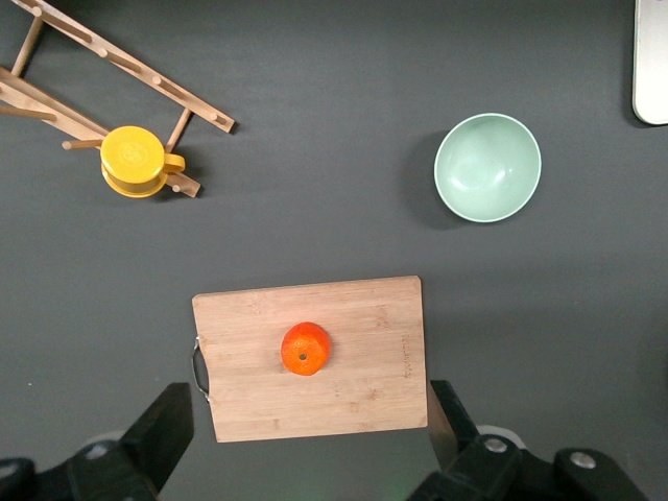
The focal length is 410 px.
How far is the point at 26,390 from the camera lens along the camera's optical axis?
626 mm

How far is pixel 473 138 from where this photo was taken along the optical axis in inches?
20.95

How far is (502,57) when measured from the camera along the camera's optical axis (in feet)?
1.743

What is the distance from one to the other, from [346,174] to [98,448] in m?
0.490

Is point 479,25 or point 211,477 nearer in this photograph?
point 479,25

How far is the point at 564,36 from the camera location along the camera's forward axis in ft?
1.724

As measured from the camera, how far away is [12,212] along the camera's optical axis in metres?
0.574

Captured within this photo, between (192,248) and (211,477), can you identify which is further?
(211,477)

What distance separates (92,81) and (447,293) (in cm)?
57.2

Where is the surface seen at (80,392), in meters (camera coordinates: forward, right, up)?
(0.626, -0.400, -0.216)

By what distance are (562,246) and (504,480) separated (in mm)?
567

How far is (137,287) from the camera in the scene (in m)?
0.594

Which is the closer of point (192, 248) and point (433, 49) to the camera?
point (433, 49)

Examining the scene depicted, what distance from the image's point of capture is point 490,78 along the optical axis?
1.758ft

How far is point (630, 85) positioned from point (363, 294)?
17.97 inches

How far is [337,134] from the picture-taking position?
55.1cm

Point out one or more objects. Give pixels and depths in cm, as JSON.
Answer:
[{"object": "orange", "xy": [306, 348], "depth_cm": 54.1}]

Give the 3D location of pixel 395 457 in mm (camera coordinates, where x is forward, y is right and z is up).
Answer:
(644, 93, -325)
